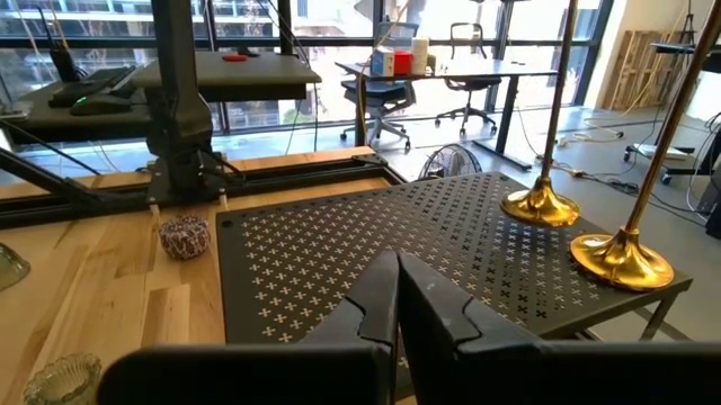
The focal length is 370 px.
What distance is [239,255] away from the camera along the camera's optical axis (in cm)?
27.1

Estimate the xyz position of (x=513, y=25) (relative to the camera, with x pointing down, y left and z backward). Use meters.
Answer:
(-1.972, -1.611, -4.002)

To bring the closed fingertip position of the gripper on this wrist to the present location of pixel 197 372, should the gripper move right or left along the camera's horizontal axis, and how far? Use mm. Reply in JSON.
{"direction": "left", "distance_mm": 27}

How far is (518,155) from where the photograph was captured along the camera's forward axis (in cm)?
326.9

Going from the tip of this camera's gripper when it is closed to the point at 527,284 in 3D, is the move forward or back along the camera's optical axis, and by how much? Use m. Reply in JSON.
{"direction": "forward", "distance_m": 0.139}

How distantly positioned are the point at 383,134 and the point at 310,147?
78.8 centimetres

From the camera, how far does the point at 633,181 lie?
2.81m

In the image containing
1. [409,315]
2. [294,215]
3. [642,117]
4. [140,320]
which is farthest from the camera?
[642,117]

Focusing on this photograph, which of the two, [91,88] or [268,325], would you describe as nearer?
[268,325]

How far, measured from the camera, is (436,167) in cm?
181.0

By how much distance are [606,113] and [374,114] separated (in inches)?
129.57

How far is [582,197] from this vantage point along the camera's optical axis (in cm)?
256.0

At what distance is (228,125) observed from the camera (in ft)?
11.49

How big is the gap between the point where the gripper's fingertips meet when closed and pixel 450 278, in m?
0.15

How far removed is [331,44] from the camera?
3.42m

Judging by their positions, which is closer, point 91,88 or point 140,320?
point 140,320

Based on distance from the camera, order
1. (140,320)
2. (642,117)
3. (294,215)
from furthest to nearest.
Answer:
(642,117)
(140,320)
(294,215)

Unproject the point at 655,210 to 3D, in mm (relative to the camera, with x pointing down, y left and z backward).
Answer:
(52, -1946, -2440)

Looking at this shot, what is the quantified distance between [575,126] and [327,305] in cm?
457.9

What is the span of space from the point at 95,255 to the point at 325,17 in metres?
3.37

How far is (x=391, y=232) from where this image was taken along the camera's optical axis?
0.30 m

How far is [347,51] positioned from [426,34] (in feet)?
2.63

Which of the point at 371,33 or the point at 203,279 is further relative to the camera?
the point at 371,33

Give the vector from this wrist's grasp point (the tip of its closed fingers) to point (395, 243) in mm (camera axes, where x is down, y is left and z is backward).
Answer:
(13, -12, -180)

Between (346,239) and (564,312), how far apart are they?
16.0cm

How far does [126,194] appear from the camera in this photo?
1.995 feet

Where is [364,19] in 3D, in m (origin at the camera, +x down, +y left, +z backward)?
(-1.726, 0.028, -3.405)
